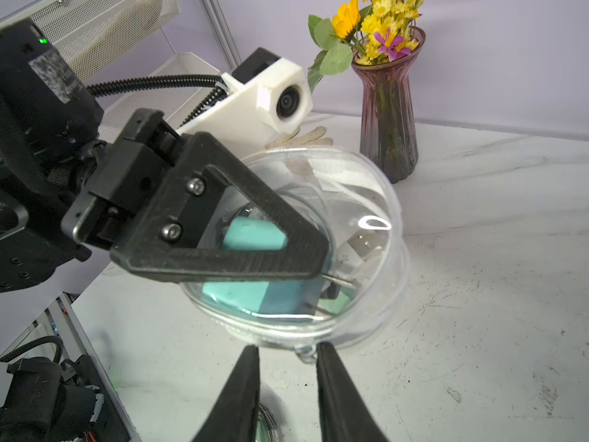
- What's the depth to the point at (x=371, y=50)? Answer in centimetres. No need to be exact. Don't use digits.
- thirty-two centimetres
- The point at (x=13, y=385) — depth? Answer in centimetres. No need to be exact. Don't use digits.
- thirty centimetres
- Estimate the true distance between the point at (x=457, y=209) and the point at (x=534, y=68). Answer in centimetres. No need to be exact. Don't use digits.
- twenty-four centimetres
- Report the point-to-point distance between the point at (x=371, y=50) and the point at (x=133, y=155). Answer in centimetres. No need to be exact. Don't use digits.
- thirty-three centimetres
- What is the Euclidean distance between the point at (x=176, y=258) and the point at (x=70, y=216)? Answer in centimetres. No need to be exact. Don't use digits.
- five centimetres
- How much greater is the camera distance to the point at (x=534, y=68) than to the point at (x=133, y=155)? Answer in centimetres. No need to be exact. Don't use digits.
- thirty-one centimetres
